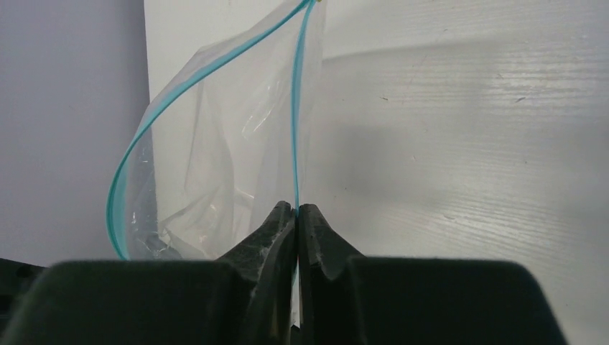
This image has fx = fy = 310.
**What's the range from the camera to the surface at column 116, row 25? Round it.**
23 in.

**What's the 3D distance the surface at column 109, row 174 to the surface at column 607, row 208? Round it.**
28 in.

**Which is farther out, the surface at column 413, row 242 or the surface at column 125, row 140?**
The surface at column 125, row 140.

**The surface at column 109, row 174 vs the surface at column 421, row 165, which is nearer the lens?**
The surface at column 421, row 165.

